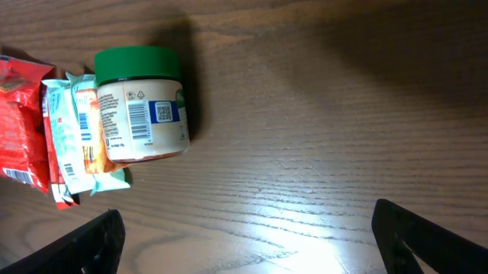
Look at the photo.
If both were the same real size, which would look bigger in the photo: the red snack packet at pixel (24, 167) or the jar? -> the jar
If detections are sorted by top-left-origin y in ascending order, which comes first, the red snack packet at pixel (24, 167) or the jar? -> the jar
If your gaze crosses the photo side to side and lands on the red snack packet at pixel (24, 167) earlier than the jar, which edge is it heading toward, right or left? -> right
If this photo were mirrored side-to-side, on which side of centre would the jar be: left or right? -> right
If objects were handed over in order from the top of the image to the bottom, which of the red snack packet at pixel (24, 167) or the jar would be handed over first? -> the jar
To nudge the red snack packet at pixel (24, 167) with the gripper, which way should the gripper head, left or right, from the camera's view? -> left
